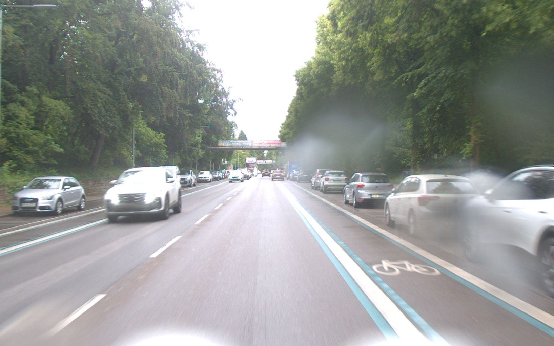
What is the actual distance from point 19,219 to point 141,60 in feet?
75.0

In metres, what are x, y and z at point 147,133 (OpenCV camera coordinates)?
(-12.32, -3.61, 52.32)

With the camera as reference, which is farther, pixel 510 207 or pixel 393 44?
pixel 393 44

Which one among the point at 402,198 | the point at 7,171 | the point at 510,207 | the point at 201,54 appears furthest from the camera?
the point at 201,54

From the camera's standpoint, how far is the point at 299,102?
214 feet

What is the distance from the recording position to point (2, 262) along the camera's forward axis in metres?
9.64

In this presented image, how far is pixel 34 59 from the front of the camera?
29.5 metres

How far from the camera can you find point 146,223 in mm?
16083

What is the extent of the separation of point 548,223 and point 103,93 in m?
30.1

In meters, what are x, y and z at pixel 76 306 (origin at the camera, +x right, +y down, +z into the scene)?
(-2.27, 1.43, 6.23)

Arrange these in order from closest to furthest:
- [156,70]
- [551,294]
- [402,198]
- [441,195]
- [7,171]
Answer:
[551,294] < [441,195] < [402,198] < [7,171] < [156,70]

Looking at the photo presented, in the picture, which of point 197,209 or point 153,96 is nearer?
point 197,209

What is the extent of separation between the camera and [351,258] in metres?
9.54

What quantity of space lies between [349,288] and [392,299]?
0.74 meters

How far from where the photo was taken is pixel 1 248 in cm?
1167

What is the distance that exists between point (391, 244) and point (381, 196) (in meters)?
11.4

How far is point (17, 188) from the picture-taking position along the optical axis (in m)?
25.6

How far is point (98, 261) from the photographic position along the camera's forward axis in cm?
939

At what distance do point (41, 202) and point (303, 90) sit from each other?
29.8 m

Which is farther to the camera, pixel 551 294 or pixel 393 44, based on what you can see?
pixel 393 44

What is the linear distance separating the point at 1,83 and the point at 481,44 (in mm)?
22532

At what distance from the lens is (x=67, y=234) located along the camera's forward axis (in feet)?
46.0

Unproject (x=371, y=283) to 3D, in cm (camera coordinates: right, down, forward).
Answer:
(128, 143, 740)
